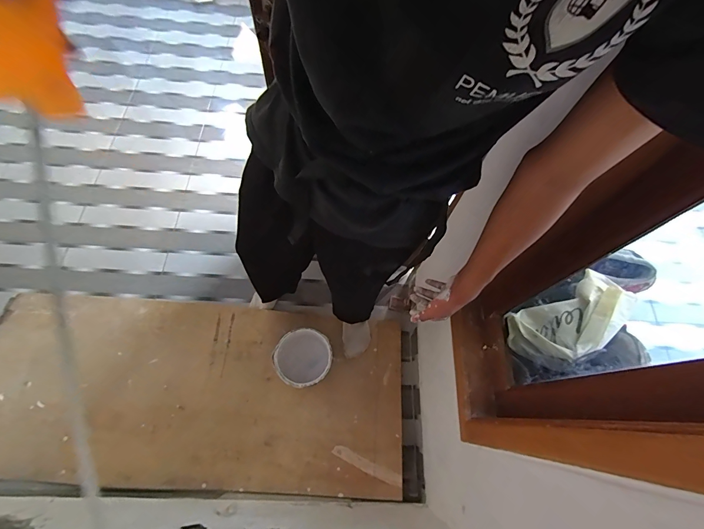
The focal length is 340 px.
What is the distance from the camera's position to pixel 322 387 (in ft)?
4.311

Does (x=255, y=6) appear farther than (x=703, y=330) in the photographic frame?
No

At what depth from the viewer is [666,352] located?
156.0 centimetres

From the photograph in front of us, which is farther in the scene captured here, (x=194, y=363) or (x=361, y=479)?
(x=194, y=363)

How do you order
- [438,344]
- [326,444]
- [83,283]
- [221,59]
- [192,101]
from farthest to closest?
[221,59] → [192,101] → [83,283] → [326,444] → [438,344]

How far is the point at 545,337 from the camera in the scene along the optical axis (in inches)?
29.87

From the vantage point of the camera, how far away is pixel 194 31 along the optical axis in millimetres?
2224

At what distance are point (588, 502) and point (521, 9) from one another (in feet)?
2.084

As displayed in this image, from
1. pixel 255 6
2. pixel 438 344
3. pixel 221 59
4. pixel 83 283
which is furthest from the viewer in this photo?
pixel 221 59

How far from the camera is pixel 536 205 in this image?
0.413 metres

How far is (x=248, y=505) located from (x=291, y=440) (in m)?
0.239

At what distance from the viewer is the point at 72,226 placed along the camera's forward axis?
156.8cm

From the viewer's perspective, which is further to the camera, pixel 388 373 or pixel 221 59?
pixel 221 59

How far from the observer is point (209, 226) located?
159.3 centimetres

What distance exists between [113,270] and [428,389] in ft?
4.592

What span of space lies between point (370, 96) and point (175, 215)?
1.515 m

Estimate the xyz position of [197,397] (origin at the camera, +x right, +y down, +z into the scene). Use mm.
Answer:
(-569, 491, 1263)

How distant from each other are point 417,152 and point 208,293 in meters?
1.285

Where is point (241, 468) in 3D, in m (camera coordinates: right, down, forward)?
(-0.384, 0.709, 1.194)

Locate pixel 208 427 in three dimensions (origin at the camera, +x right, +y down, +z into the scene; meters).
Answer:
(-0.516, 0.589, 1.235)

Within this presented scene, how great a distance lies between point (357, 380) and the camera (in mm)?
1336

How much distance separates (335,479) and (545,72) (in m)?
1.314

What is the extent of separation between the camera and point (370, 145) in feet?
1.268
